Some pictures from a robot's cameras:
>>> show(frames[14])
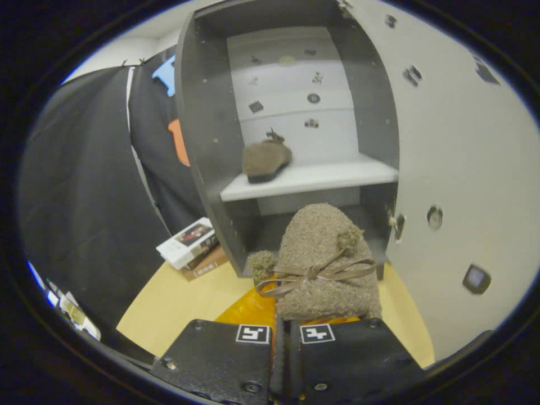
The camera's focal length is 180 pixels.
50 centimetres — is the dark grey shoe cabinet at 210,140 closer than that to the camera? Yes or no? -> yes
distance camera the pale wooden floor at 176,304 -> Depth: 42.8 centimetres.
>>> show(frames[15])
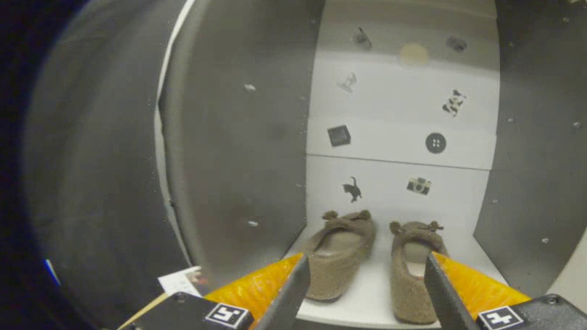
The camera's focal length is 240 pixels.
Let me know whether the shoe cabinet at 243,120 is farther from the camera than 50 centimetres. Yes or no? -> no
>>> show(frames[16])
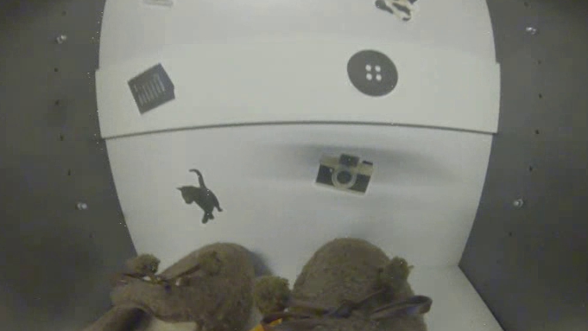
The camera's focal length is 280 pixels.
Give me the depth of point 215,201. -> Depth: 24.7 centimetres.
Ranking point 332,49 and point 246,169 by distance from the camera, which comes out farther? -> Point 246,169 is deeper.
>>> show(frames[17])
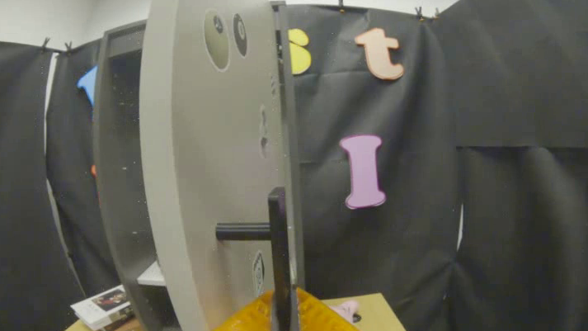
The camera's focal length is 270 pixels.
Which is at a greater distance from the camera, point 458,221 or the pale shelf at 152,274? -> Looks like point 458,221.
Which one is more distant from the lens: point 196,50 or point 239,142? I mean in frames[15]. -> Point 239,142 is the farther one.
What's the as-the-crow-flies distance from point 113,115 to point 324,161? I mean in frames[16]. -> Around 19.9 centimetres.
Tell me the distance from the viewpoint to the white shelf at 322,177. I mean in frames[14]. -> Its depth is about 31.4 centimetres.
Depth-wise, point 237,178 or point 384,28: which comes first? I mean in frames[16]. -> Point 384,28, I think.
